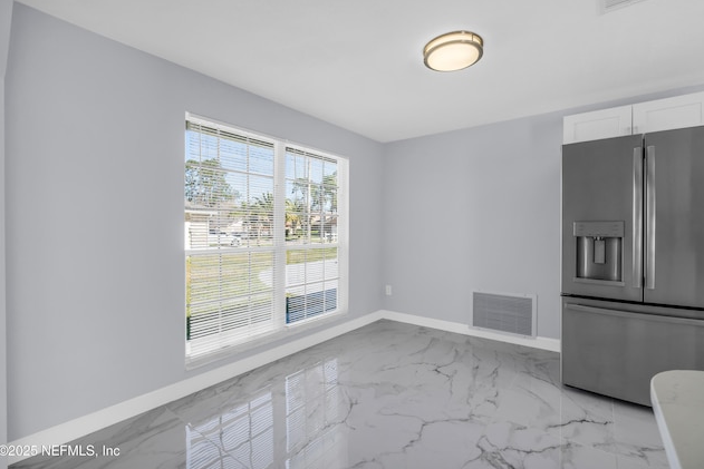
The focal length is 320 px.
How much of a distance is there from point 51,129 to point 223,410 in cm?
206

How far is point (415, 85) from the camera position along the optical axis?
2741 mm

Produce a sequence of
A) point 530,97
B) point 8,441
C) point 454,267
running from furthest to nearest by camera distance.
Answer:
point 454,267 → point 530,97 → point 8,441

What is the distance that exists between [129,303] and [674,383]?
8.84ft

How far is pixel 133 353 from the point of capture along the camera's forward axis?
2190 mm

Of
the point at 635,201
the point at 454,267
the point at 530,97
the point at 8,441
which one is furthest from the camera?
the point at 454,267

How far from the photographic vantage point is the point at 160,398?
2.31 m

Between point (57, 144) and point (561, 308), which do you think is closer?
point (57, 144)

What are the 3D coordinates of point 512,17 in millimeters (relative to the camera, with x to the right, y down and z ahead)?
(929, -1258, 1864)

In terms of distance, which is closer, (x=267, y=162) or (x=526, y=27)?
(x=526, y=27)

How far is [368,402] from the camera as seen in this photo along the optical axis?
237 centimetres

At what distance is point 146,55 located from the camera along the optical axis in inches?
88.6

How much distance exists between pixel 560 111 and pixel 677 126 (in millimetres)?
952

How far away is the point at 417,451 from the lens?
1.84m

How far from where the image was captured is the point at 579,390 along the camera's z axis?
8.29 feet

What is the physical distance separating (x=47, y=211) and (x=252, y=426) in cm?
178

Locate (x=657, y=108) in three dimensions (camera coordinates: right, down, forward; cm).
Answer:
(246, -101, 258)

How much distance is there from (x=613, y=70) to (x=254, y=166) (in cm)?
302

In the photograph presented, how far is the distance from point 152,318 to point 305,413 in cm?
127

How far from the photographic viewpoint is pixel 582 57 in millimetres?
2288

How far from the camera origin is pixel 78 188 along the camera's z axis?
1.97m

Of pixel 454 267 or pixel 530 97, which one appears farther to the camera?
pixel 454 267

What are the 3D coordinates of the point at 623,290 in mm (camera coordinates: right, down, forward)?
(1924, 395, 2285)
